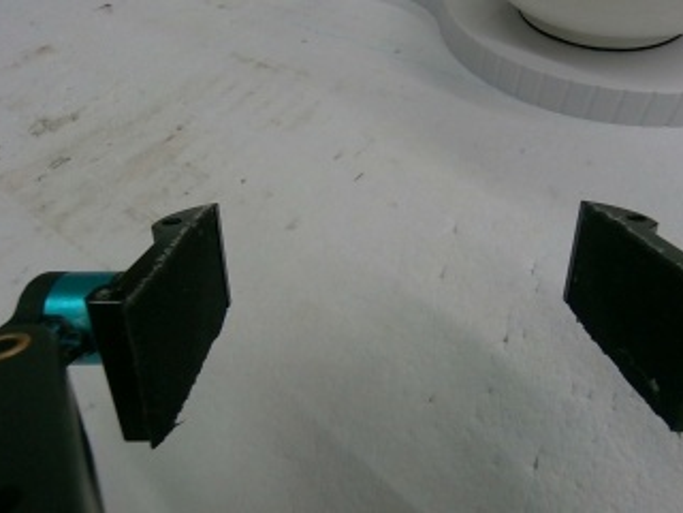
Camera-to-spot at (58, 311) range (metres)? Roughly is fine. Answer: 0.08m
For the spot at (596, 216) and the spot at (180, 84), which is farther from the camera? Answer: the spot at (180, 84)
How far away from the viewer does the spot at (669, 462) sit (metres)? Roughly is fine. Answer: 0.10m
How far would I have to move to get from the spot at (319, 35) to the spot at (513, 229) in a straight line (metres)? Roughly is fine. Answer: 0.15m
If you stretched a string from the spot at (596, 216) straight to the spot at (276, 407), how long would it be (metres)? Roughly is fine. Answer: 0.09m
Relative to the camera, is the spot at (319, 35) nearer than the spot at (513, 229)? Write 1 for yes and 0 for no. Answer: 0
